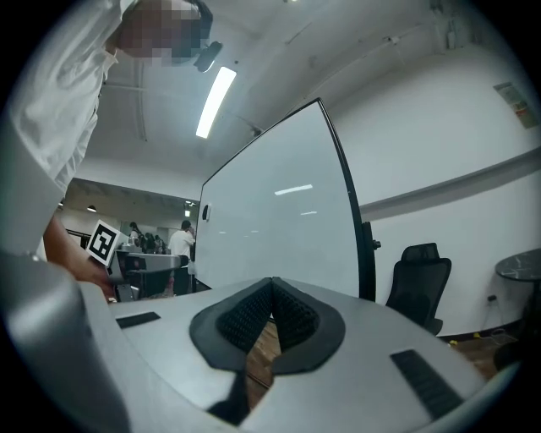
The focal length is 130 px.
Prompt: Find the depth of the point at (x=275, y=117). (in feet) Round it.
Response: 7

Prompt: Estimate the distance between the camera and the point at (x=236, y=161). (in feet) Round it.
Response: 3

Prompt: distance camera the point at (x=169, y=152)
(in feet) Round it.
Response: 8

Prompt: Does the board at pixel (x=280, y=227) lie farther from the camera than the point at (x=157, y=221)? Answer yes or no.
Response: no

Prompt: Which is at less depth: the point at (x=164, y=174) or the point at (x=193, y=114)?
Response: point at (x=193, y=114)

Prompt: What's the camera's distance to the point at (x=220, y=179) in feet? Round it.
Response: 3

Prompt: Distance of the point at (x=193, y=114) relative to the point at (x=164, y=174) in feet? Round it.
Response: 5

